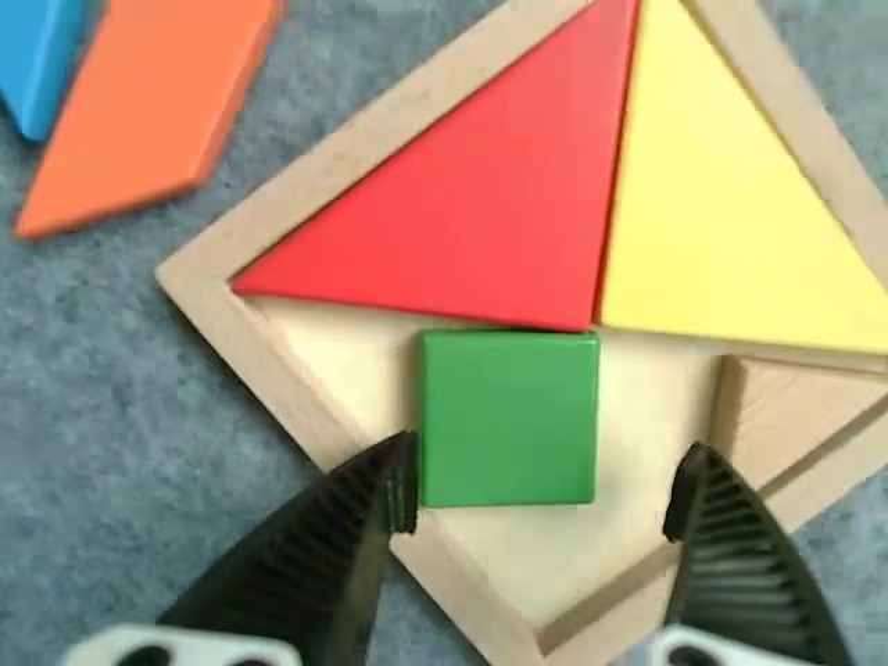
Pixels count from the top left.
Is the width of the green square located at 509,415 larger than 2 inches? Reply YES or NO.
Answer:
NO
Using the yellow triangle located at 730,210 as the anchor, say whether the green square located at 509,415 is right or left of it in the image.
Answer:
left
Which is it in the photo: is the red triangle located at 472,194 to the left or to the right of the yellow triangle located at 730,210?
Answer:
left
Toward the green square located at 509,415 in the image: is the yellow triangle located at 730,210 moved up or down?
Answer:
down
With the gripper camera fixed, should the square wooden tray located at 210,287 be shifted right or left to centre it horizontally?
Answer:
right
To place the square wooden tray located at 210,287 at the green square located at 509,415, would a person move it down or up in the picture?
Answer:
down
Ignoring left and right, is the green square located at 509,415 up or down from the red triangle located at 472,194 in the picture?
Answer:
down
